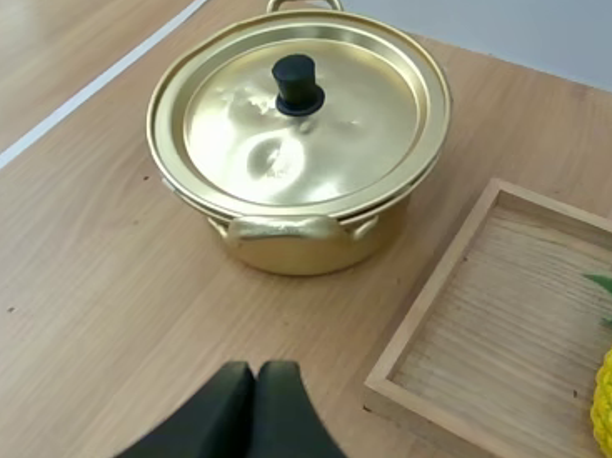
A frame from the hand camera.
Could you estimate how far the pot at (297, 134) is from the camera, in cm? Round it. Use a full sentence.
The pot at (297, 134) is at a depth of 35 centimeters.
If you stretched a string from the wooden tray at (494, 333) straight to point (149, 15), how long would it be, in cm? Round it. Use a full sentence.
In the real scene, the wooden tray at (494, 333) and point (149, 15) are separated by 42 centimeters, point to point.
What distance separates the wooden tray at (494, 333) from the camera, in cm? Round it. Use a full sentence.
The wooden tray at (494, 333) has a depth from the camera of 34 centimeters.
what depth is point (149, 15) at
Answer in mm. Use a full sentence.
In this image, the depth of point (149, 15) is roughly 580 millimeters.
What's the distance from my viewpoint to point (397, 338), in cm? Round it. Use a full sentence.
From where the picture was taken, point (397, 338) is about 33 centimeters away.
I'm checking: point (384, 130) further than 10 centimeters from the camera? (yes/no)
yes
